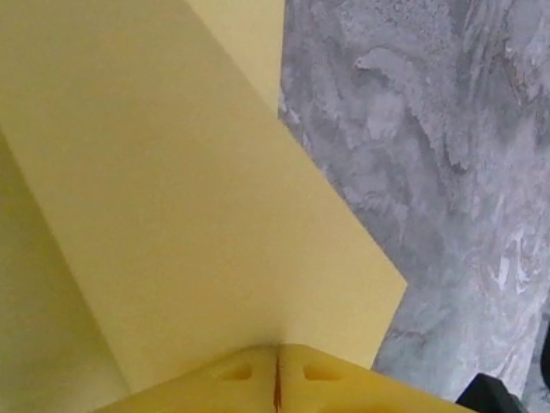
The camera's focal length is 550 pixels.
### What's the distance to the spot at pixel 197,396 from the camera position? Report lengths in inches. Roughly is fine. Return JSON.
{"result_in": 3}

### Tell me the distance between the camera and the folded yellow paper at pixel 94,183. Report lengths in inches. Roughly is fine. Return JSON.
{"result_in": 3}

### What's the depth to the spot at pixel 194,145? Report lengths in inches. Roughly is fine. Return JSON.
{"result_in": 3}

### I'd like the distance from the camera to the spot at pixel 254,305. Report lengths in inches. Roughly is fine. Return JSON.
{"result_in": 4}

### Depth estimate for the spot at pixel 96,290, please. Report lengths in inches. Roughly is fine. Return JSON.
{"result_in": 3}

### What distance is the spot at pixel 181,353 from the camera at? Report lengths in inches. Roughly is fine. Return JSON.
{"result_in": 4}

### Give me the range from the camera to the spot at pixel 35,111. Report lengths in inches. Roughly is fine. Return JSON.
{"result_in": 3}

